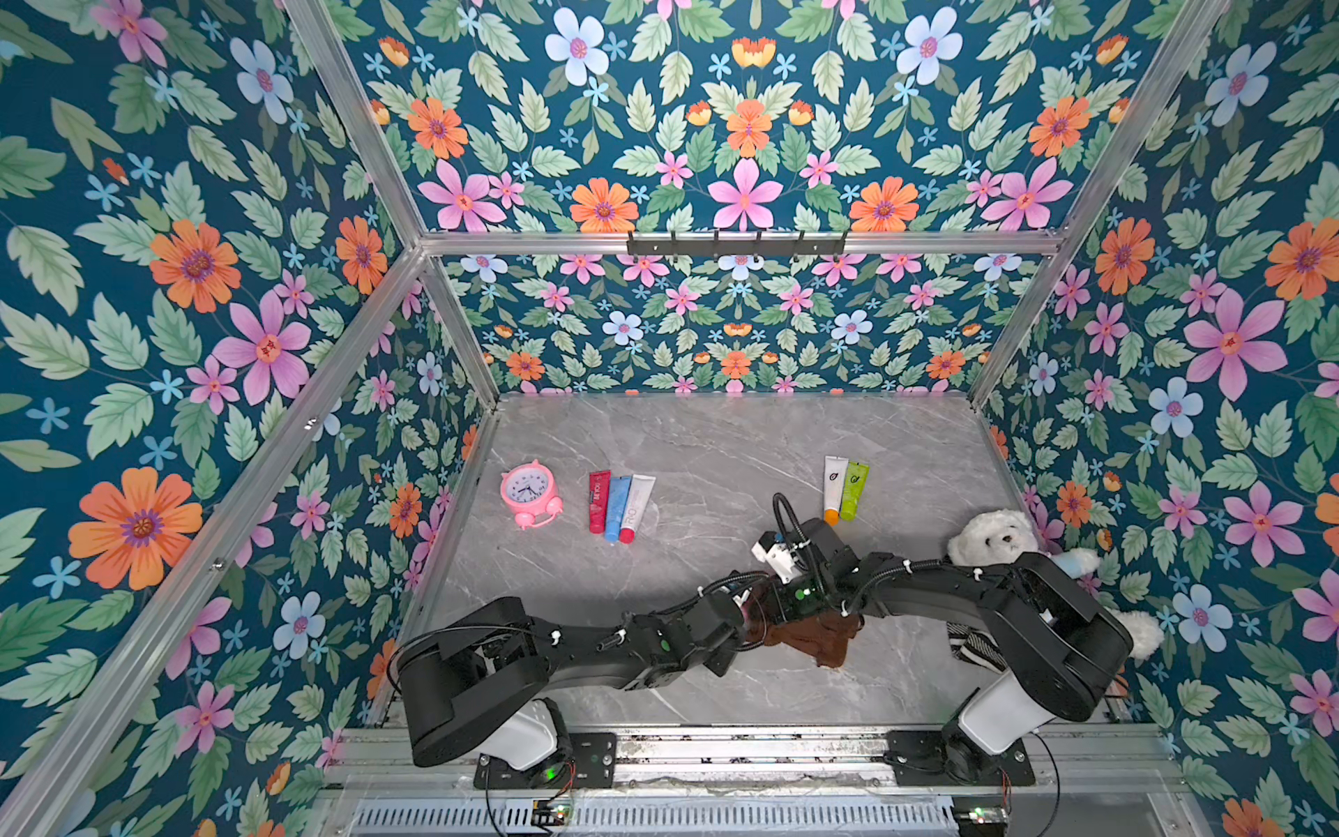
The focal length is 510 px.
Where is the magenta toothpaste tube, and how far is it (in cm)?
(600, 482), 105.4 cm
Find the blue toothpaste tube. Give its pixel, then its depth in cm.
(618, 487), 104.9 cm
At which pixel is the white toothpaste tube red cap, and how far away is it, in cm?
(642, 485), 105.4 cm
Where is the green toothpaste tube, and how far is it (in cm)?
(858, 473), 106.9 cm
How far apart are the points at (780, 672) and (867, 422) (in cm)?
59.7
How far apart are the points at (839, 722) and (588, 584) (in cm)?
47.7
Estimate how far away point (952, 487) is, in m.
1.062
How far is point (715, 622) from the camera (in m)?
0.655
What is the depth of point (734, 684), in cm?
82.1
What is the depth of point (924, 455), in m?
1.115
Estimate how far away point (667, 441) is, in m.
1.141
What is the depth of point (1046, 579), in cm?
49.0
